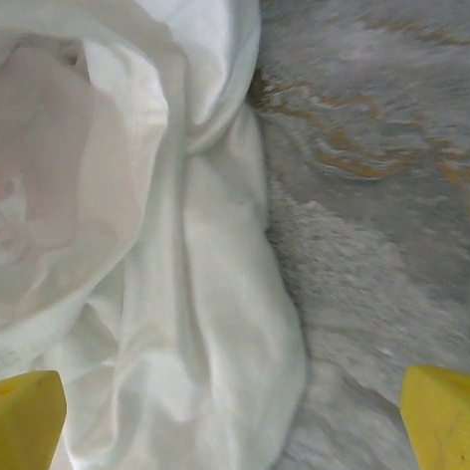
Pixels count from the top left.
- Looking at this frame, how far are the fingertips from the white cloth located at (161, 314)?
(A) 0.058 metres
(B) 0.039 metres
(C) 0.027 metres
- (A)
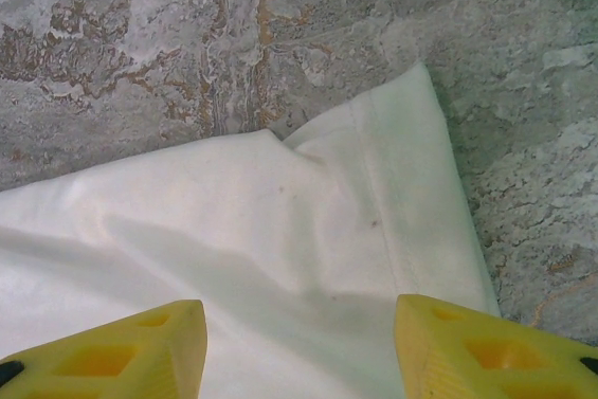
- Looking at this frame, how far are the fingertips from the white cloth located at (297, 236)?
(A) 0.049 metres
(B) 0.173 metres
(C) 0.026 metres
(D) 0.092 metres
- (A)
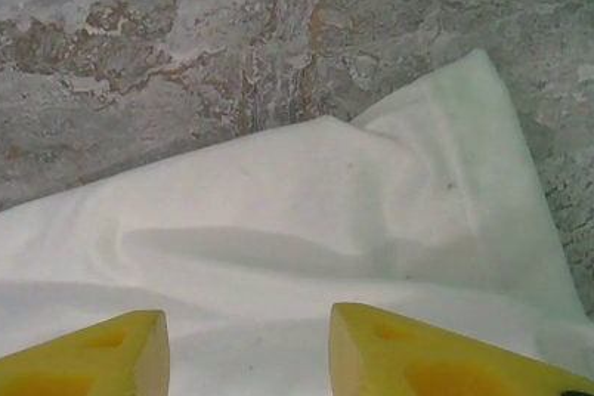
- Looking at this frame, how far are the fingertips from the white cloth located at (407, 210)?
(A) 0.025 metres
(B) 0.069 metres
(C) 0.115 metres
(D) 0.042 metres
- (C)
